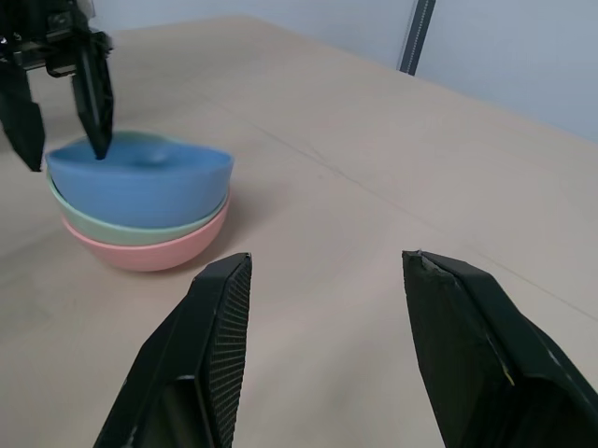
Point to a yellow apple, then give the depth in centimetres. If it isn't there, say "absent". absent
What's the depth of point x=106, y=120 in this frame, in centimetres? Around 26.6 cm.
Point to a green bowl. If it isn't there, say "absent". x=141, y=236
